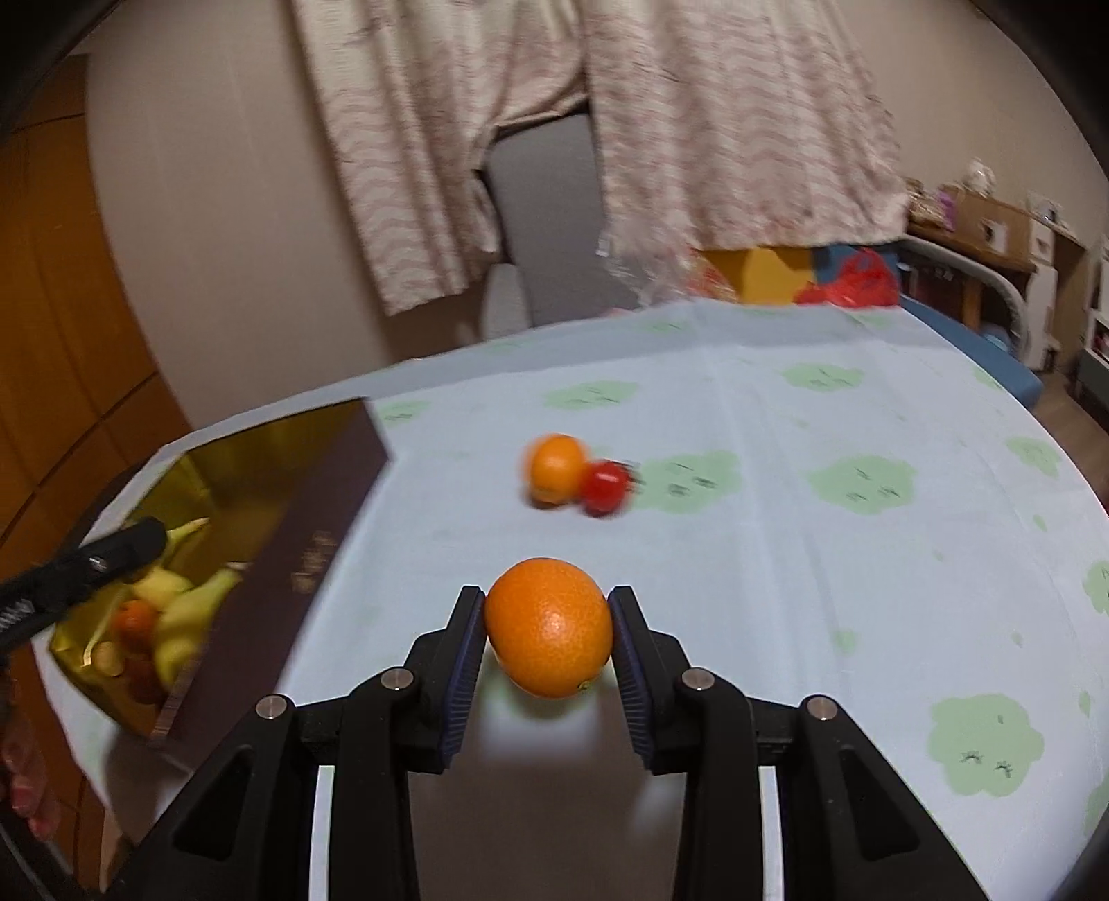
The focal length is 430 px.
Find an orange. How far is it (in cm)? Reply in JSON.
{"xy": [548, 621], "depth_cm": 10.2}
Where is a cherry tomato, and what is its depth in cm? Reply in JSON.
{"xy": [606, 483], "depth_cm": 20.8}
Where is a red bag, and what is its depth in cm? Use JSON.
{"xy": [864, 283], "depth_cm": 56.4}
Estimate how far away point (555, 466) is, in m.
0.22
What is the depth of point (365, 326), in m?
1.20
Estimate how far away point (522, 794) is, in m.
0.12
